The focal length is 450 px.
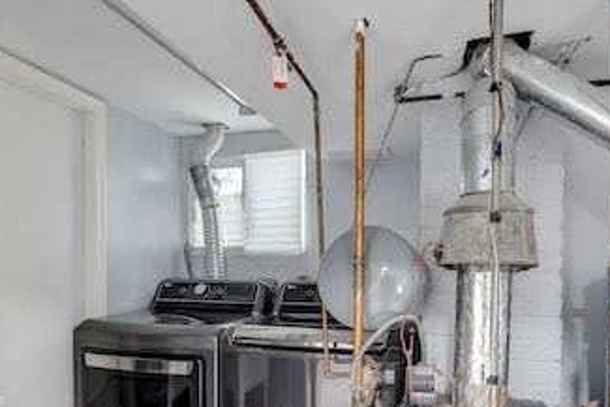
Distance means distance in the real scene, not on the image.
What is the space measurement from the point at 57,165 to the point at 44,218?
0.86 feet

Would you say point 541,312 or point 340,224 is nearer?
point 541,312

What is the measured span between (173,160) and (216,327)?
56.1 inches

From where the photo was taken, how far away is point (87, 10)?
1.65 m

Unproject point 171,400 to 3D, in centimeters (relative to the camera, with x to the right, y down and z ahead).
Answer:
(-58, 87, 185)

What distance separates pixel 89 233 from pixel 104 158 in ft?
1.27

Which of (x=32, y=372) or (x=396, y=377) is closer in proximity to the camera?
(x=396, y=377)

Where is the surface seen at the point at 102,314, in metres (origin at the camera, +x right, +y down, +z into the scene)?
(-1.04, 0.58, 2.24)

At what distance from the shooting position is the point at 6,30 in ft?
5.86

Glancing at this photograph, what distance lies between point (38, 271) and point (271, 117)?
125cm

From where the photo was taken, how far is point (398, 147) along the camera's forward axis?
8.15ft

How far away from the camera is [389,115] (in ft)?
6.47

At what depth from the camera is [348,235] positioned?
1319mm

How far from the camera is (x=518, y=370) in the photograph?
144 centimetres

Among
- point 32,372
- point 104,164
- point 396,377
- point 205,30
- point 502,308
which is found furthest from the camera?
point 104,164

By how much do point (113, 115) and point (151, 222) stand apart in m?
0.62

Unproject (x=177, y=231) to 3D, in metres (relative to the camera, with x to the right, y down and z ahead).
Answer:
(-0.84, 0.21, 2.97)

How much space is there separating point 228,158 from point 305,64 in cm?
151

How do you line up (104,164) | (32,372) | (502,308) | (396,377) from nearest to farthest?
1. (502,308)
2. (396,377)
3. (32,372)
4. (104,164)

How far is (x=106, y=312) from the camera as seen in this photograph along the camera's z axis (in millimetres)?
2275

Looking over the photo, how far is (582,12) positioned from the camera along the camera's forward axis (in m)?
1.22

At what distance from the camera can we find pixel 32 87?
6.70 feet
